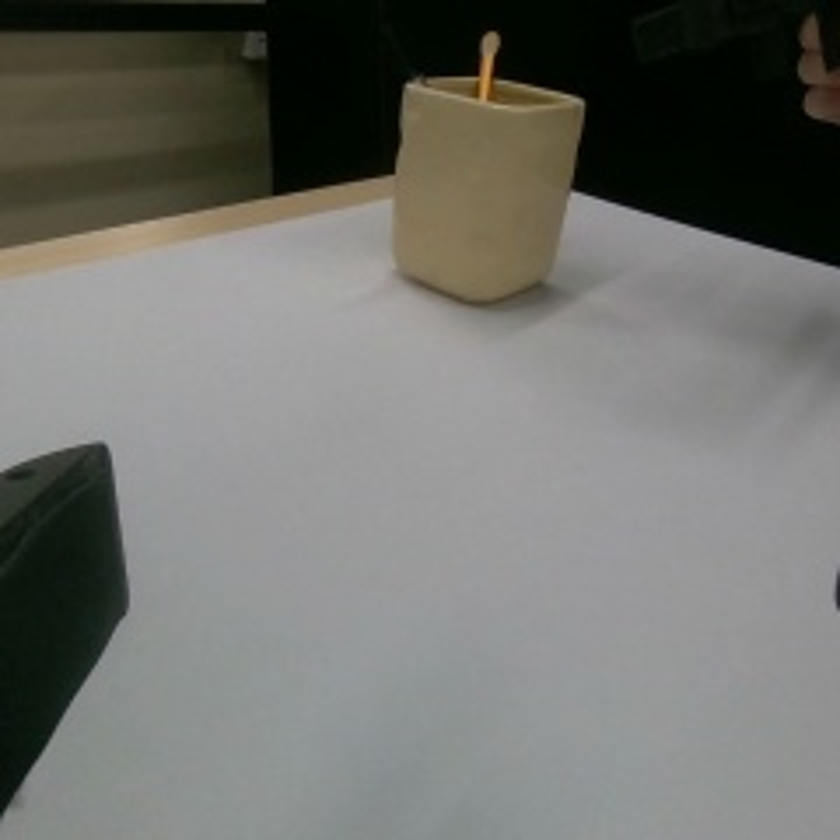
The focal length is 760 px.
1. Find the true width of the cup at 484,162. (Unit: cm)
Around 9.6 centimeters.
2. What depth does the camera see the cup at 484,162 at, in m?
Around 0.392 meters.
